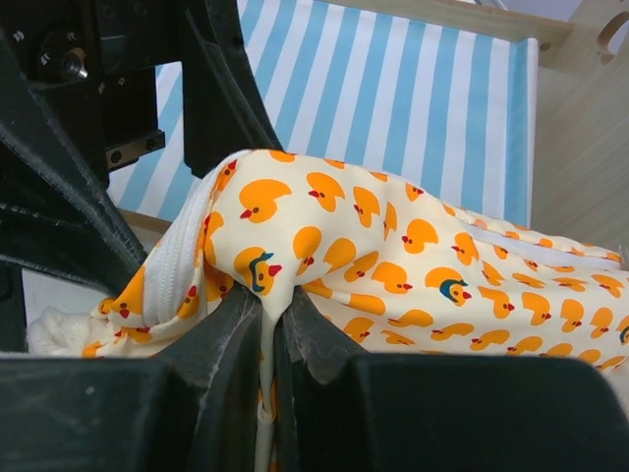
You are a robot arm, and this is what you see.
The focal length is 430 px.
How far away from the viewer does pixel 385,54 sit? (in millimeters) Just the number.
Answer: 508
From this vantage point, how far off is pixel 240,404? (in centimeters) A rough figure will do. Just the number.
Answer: 8
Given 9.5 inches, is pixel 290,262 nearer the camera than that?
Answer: yes
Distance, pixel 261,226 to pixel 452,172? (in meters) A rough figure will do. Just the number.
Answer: 0.36
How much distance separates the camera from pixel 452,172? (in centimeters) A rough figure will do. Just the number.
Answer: 44
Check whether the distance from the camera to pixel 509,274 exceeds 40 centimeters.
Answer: no
